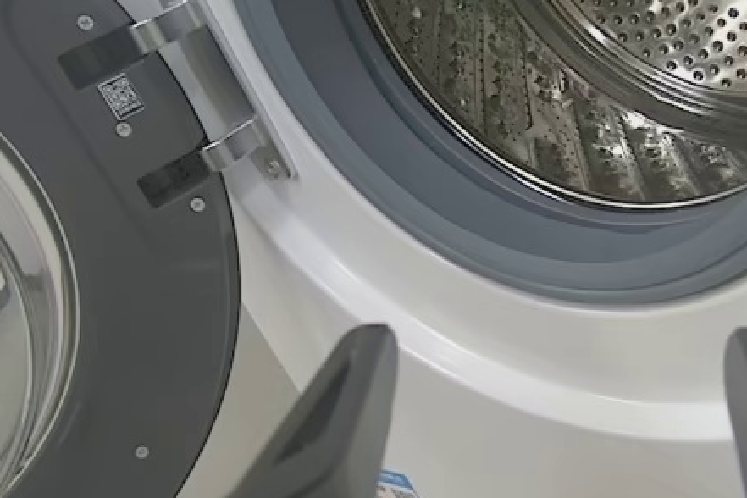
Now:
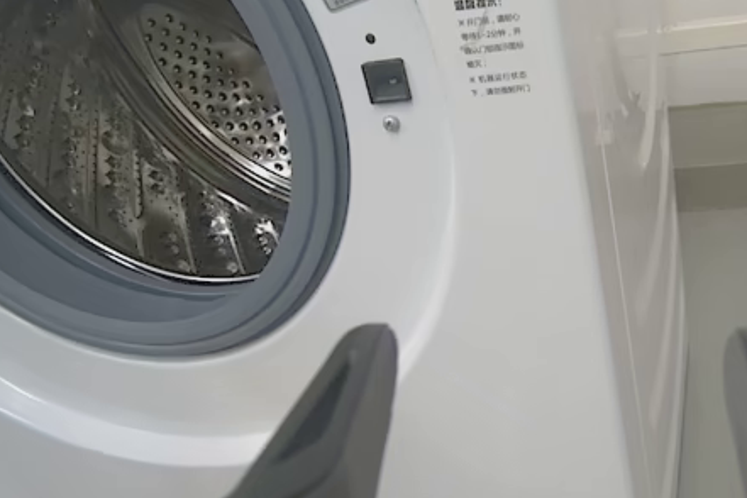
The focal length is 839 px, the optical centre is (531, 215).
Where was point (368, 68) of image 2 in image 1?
out of view
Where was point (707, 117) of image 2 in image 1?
out of view
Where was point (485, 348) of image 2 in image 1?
out of view
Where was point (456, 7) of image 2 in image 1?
out of view
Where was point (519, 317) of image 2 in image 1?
out of view
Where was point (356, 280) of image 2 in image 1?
out of view
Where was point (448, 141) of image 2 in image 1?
out of view
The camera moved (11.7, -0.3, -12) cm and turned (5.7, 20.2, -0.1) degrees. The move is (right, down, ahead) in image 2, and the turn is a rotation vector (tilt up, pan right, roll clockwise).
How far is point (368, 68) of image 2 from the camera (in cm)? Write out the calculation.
In image 1: out of view, so can't triangulate
Depth ≈ 39.8 cm
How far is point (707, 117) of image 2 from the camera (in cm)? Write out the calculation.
In image 1: out of view, so can't triangulate
Depth ≈ 125.3 cm
